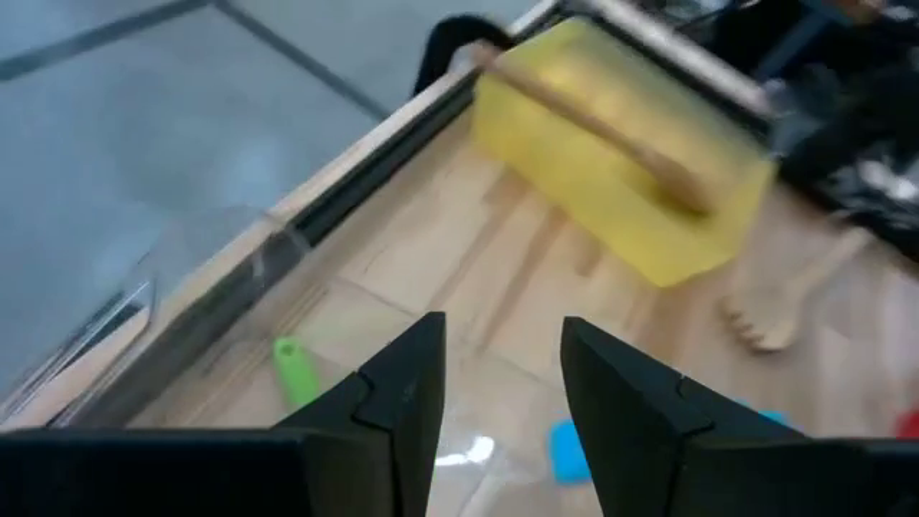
What's the approach distance from the fingertips to the green spatula at pixel 295,371?
15.0 cm or so.
right of the claw: the green spatula at pixel 295,371?
no
Teleop check: in the wrist view, should I jog up or down to line up with the green spatula at pixel 295,371, and how far?
Approximately 10.5 cm down.
